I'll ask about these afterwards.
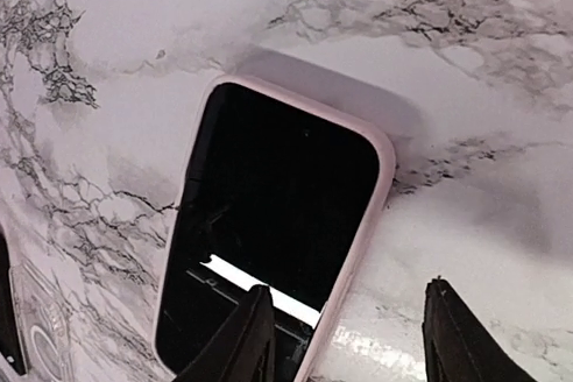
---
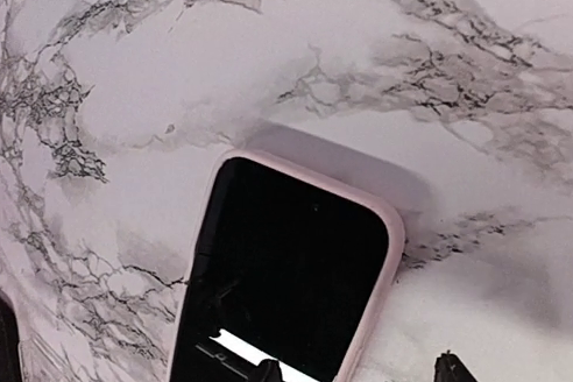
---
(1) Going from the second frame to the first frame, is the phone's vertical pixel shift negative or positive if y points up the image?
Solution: positive
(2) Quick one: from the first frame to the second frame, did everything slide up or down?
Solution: down
